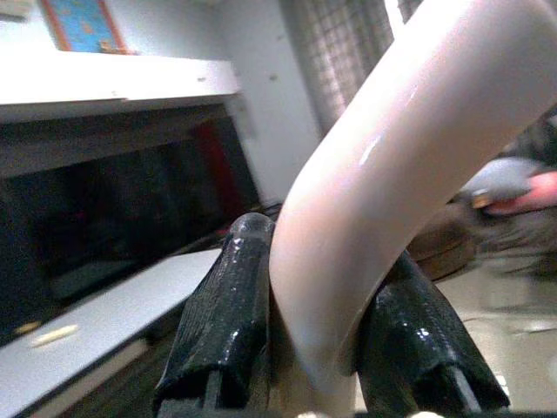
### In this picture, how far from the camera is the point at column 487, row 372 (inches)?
2.3 in

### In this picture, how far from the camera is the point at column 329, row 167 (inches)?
2.4 in

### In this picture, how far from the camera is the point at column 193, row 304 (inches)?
2.4 in

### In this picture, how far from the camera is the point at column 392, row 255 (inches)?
2.4 in

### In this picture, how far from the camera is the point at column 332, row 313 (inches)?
2.4 in

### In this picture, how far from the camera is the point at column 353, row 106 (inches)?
2.6 in

